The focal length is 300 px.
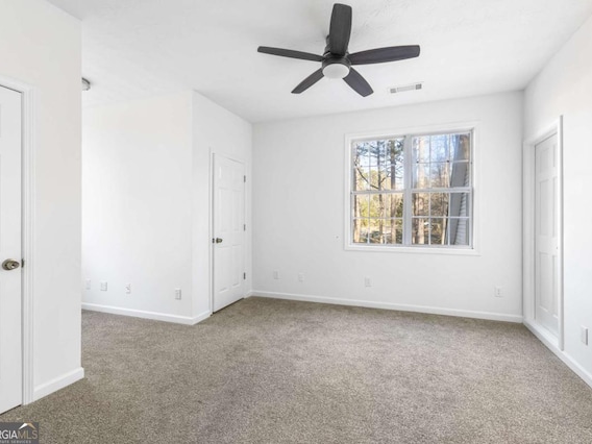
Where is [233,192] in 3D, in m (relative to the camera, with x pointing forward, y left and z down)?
(4.38, 0.88, -0.43)

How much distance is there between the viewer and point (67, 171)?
7.40 ft

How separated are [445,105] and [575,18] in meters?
1.60

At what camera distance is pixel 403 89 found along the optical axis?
11.3 ft

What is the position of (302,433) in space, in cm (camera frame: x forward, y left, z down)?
(173, -4, 120)

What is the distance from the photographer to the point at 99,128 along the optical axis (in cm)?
401

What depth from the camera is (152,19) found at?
7.62ft

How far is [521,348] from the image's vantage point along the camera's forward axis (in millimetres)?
2786

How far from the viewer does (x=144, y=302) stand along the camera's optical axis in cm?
379

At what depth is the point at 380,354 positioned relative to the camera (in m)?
2.72

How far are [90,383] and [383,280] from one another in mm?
3262

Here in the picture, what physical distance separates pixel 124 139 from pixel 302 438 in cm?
380

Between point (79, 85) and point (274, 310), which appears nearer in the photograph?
point (79, 85)

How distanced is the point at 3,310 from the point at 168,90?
2.62 metres

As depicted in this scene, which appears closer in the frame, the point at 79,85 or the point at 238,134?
the point at 79,85

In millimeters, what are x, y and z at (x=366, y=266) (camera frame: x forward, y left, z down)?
(4180, -982, 614)

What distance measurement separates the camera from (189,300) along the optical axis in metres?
3.56

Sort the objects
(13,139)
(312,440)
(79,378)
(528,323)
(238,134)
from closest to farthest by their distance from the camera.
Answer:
(312,440) → (13,139) → (79,378) → (528,323) → (238,134)

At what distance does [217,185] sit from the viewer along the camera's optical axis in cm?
401

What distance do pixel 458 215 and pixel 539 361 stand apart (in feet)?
6.07

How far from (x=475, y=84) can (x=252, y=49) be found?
8.12ft

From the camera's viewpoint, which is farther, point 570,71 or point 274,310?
point 274,310

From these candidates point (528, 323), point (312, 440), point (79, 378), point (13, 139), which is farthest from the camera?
point (528, 323)
